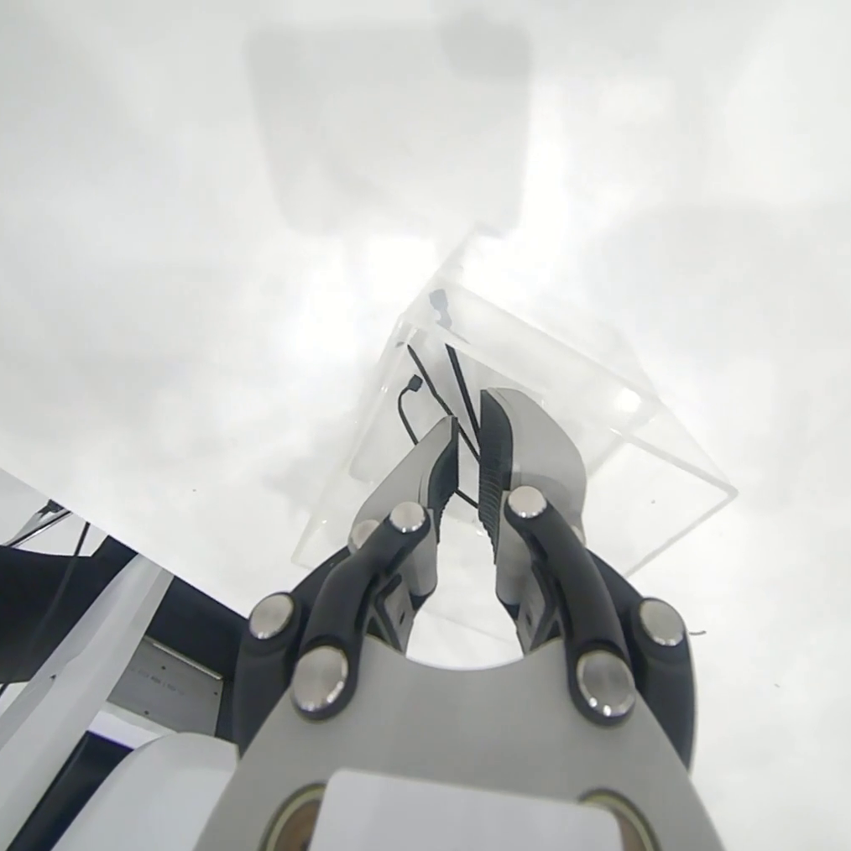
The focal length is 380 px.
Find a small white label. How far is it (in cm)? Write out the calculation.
Location: (383, 829)
Endpoints: (315, 827), (618, 827)
Apparent size = 618 - 315 = 303 px
True size ≈ 3.5 cm
Depth = focal length * true size / apparent size = 380 * 3.5 / 303 = 4.4 cm
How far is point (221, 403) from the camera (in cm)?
13.7
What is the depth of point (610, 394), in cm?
12.6
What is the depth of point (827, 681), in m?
0.21
